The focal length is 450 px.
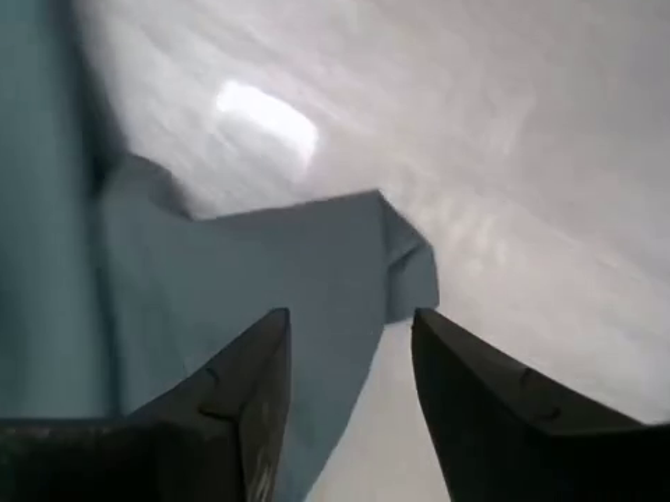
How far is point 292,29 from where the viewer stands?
216mm

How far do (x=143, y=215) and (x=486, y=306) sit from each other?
183 millimetres

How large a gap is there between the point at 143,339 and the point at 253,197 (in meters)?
0.092

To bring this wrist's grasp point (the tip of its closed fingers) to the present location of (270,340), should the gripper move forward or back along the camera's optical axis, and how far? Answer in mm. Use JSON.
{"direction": "back", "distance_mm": 27}

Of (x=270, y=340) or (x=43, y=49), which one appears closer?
(x=270, y=340)

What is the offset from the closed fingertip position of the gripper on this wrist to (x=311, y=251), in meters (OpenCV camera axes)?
(-0.016, -0.018, 0.119)

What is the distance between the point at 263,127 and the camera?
21.9cm

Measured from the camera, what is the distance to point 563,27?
23.2cm

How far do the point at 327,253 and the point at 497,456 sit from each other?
0.548 ft

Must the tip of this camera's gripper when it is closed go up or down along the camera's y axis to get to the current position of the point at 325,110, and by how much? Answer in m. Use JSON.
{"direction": "up", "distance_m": 0.088}

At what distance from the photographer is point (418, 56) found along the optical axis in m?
0.225

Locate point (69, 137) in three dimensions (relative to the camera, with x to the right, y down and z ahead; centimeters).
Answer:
(-12.9, -5.5, 20.9)

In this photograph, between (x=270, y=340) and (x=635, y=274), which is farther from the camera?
(x=635, y=274)

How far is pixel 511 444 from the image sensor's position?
0.063 meters

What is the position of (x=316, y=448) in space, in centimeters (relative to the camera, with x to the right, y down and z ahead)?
(-1.0, 10.3, 23.4)

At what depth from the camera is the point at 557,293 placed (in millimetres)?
247

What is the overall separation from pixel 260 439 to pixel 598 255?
0.773 ft

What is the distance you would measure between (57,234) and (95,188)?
29 millimetres

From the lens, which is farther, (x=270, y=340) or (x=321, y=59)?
(x=321, y=59)

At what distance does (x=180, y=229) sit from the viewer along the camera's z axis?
219 mm

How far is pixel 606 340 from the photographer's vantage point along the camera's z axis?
9.98 inches

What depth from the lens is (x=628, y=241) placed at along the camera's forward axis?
24.8 cm

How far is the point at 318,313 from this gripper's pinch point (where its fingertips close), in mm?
122

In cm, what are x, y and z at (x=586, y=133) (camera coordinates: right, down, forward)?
(13.0, -6.1, 24.0)

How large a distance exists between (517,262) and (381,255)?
7.3 centimetres
